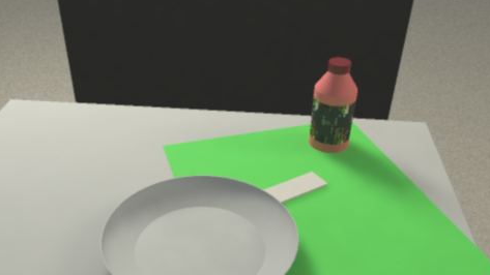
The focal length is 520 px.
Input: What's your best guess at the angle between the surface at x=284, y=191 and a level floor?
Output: 0°
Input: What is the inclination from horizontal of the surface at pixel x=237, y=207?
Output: 24°
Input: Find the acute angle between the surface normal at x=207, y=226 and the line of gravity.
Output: 0°
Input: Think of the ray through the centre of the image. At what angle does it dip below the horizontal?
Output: 31°
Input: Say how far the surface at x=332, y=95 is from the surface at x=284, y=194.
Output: 15.9 centimetres
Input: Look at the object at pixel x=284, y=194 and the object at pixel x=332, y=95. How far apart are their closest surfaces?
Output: 6.2 centimetres
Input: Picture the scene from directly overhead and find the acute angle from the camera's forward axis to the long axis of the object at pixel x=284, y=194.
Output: 55°
